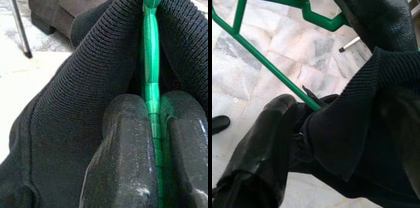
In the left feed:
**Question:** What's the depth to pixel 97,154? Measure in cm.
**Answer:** Somewhere near 6.9 cm.

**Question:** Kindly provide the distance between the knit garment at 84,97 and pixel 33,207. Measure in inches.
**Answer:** 3.6 in

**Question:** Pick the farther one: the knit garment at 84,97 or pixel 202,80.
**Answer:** The knit garment at 84,97, by depth.

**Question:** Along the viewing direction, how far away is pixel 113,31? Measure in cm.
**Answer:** It's roughly 9.9 cm from the lens.

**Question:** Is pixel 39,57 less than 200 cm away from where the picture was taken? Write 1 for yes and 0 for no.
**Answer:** 1

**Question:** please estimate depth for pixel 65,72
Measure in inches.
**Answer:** Its depth is about 4.4 in.

